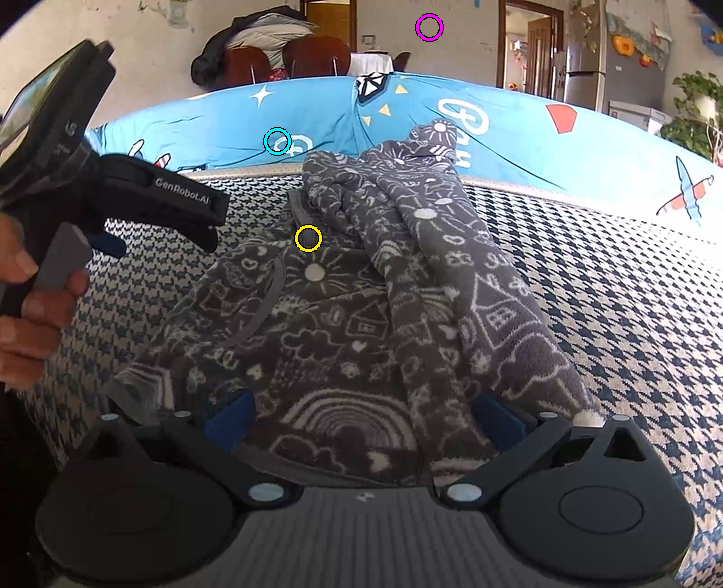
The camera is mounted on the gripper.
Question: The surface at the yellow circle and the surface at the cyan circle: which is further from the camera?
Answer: the surface at the cyan circle

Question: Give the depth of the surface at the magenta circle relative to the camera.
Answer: ~279.6 centimetres

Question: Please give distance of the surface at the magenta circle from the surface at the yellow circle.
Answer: ~419.3 centimetres

